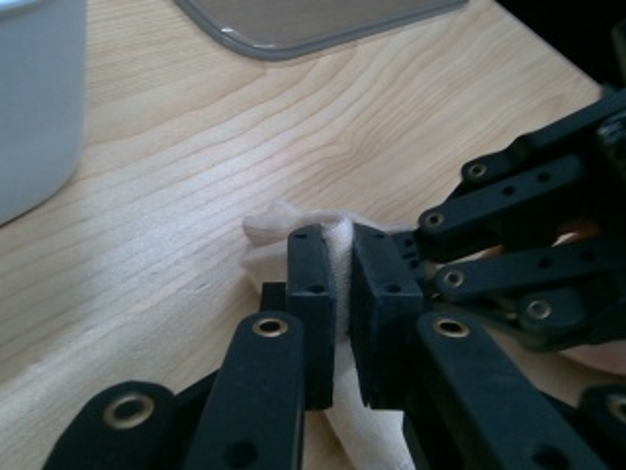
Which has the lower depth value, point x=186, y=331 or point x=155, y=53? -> Point x=186, y=331.
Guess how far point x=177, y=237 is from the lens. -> Approximately 153mm.
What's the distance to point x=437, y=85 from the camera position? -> Approximately 296mm.
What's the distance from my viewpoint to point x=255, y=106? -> Approximately 209mm.
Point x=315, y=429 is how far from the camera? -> Approximately 137mm.
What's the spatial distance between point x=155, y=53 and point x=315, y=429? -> Approximately 180mm.
